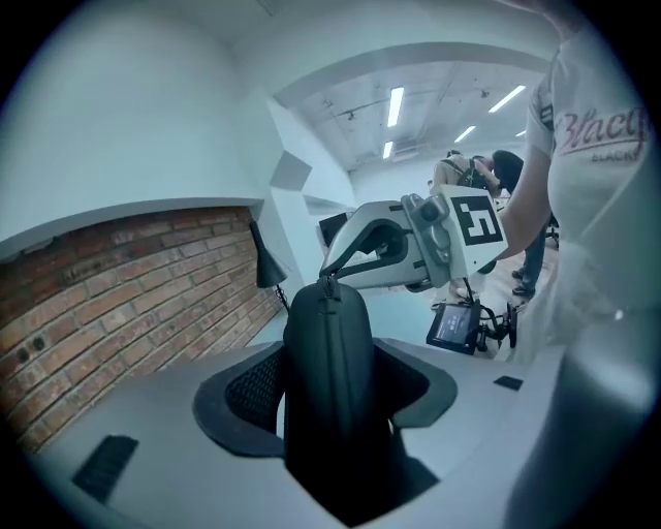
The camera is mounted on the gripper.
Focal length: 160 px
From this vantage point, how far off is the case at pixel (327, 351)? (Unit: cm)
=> It's about 8.3 cm away.
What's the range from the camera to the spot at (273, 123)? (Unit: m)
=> About 0.697 m.
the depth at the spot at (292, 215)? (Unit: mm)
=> It's 982 mm away.
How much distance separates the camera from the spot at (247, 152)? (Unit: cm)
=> I'd say 76.1 cm.
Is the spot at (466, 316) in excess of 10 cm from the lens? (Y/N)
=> Y
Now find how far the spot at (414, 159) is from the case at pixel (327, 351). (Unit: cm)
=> Estimated: 527.3 cm.
